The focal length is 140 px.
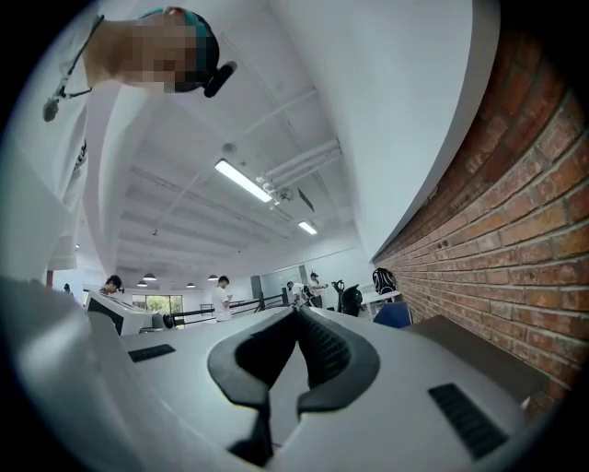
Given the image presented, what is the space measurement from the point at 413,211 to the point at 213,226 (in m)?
4.633

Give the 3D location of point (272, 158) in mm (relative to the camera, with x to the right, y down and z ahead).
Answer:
(-447, -1407, 2220)

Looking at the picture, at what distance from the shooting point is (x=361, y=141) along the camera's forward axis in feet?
2.816

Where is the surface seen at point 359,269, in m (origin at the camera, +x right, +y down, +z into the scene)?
(2.096, 1.075, 4.495)

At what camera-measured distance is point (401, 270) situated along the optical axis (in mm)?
1423

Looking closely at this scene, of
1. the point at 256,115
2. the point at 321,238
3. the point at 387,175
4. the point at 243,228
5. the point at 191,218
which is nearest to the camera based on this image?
the point at 387,175

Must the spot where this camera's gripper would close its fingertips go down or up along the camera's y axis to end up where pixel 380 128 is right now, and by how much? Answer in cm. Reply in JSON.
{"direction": "up", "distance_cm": 58.5}

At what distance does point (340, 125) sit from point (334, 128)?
1.442 feet

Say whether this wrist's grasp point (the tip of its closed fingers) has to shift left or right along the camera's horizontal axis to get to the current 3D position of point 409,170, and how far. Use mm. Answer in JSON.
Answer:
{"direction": "right", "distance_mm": 470}

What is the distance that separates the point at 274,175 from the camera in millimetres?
2045

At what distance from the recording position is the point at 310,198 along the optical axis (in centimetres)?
349.1

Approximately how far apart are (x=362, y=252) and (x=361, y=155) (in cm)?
418.0

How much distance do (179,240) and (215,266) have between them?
2330 mm

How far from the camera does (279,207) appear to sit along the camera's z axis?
2.908 m

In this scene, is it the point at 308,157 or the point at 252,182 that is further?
the point at 252,182

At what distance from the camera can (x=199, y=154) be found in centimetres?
177.6

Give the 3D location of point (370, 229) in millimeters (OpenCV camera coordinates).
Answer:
(1119, -144, 2017)

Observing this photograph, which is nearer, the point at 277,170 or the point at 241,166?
the point at 277,170

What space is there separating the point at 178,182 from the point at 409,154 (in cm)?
332.4

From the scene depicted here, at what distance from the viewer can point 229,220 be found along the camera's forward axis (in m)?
3.962

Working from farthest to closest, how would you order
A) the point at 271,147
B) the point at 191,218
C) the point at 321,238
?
1. the point at 321,238
2. the point at 191,218
3. the point at 271,147

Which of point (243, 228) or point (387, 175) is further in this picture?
point (243, 228)

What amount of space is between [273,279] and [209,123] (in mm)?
5085

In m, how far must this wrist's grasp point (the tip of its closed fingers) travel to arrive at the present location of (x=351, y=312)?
1.240

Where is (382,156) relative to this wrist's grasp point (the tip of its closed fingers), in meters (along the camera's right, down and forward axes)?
(0.484, -0.519, 0.545)

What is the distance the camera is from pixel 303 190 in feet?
10.267

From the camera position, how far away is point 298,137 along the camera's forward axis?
1870 millimetres
